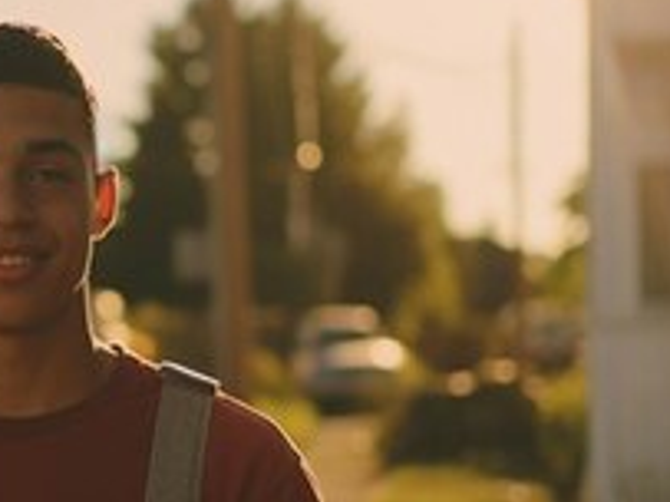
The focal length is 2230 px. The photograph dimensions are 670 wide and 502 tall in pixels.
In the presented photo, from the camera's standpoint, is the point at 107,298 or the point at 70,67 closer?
the point at 70,67

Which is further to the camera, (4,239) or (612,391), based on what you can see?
(612,391)

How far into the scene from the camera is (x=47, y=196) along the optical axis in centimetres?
270

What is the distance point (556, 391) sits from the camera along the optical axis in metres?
25.3

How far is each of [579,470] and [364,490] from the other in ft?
7.87

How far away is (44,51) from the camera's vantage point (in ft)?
8.90

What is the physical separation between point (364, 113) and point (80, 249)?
246 ft

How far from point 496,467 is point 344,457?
3.89m

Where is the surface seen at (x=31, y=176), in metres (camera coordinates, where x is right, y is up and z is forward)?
(-0.37, 0.09, 2.69)

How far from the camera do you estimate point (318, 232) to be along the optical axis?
234ft

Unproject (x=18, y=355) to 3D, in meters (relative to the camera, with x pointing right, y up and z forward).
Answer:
(-0.38, -0.12, 2.66)

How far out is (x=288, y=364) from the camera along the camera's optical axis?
56.1 metres

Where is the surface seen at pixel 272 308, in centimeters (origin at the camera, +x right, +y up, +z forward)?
(-173, -159, 6165)

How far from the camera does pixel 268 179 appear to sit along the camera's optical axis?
237ft

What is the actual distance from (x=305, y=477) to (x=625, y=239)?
14614mm

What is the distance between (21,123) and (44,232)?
0.44ft

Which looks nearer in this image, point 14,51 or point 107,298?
point 14,51

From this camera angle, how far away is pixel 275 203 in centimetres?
7205

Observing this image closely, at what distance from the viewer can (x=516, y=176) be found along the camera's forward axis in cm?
4245

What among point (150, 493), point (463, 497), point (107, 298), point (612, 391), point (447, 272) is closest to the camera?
point (150, 493)

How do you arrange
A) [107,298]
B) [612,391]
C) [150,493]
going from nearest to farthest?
[150,493] → [612,391] → [107,298]

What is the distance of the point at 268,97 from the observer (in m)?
78.5

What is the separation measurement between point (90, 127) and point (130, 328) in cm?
3486
